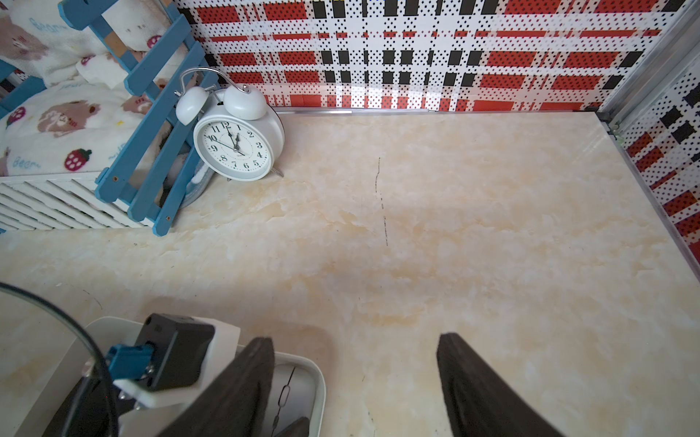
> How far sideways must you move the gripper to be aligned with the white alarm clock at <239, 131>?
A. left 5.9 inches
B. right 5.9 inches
A.
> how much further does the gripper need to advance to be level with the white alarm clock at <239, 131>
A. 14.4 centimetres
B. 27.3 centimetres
B.
